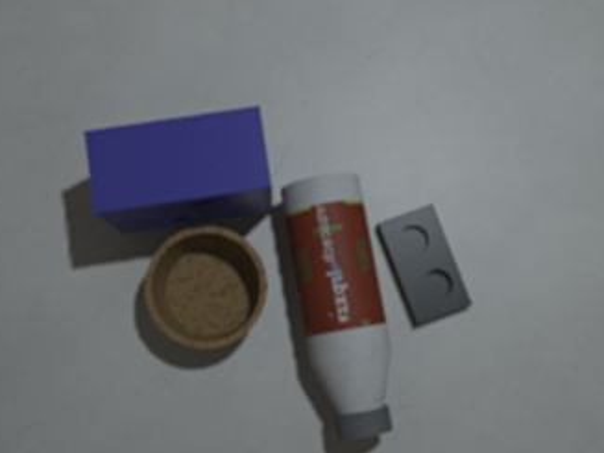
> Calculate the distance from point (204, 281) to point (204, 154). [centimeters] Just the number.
8.7
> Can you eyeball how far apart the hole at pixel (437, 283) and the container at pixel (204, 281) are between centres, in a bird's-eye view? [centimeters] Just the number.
12.9
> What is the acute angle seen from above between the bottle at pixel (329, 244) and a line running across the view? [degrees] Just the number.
80
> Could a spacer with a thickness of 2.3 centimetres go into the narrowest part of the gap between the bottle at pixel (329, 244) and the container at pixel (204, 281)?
No.
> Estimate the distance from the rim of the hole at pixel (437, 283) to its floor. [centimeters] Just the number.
0.6
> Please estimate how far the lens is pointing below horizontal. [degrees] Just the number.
81
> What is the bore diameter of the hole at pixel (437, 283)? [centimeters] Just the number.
1.7
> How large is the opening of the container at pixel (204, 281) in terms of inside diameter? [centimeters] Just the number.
5.8
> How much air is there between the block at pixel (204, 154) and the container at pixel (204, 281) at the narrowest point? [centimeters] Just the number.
0.8
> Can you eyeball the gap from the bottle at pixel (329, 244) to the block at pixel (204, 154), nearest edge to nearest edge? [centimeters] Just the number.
0.5
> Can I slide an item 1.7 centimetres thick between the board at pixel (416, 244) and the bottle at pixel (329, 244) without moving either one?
No.
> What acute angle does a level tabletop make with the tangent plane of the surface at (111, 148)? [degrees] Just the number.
0
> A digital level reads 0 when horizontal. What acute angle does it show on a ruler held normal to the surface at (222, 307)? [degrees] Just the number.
90
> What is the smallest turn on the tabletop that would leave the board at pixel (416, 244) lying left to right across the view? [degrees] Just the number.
70
